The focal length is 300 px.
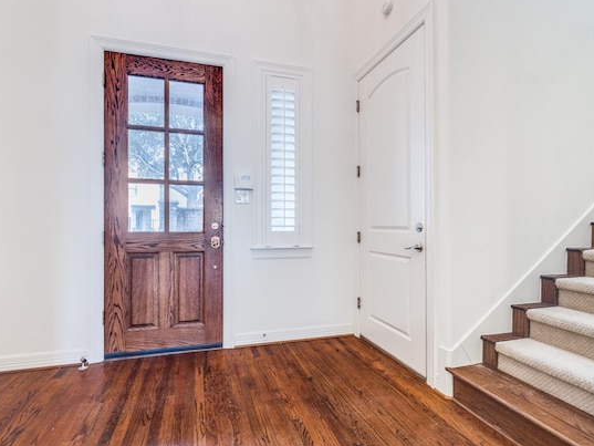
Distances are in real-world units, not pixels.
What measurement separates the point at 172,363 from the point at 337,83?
8.81 feet

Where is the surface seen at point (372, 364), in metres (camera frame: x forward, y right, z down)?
(2.19, 0.53, 1.02)

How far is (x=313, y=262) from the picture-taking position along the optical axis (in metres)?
2.68

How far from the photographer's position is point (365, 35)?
2.59 m

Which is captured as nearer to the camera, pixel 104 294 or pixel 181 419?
pixel 181 419

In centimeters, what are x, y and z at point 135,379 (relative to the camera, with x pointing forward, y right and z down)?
(193, -106, 102)

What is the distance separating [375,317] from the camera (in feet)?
8.17

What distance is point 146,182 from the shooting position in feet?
7.46

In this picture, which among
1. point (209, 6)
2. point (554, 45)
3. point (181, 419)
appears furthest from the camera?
point (209, 6)

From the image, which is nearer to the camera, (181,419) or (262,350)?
(181,419)

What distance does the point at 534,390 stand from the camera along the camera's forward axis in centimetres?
160

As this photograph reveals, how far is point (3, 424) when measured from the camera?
1.46 meters

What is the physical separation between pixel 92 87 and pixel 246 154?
121 centimetres

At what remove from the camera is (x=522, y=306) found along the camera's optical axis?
1910mm

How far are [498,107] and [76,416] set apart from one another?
2.95 meters

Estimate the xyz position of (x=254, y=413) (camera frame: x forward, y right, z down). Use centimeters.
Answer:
(159, -23, 101)

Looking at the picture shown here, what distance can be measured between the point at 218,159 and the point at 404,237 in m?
1.54

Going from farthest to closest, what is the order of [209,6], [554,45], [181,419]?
[209,6] → [554,45] → [181,419]

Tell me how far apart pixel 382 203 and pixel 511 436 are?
153cm

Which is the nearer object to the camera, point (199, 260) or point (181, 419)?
point (181, 419)

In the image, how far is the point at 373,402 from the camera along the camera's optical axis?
1.72 meters

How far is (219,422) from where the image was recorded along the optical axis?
1.52m

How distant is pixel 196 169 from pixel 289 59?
1.26 metres
